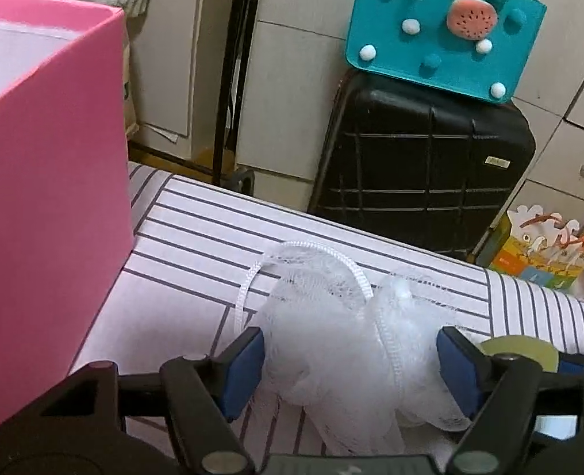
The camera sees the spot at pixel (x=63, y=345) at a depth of fourteen centimetres.
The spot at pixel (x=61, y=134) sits eleven centimetres from the camera.
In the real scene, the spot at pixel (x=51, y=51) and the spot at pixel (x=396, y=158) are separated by sixty-three centimetres, point to point.
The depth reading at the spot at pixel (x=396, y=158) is seventy centimetres.
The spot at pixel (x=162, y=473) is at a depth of six centimetres.
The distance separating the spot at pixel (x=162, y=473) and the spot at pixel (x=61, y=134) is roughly nine centimetres.
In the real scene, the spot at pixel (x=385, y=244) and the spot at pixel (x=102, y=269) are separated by fourteen centimetres, point to point.
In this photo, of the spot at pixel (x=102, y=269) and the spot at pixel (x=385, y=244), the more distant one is the spot at pixel (x=385, y=244).
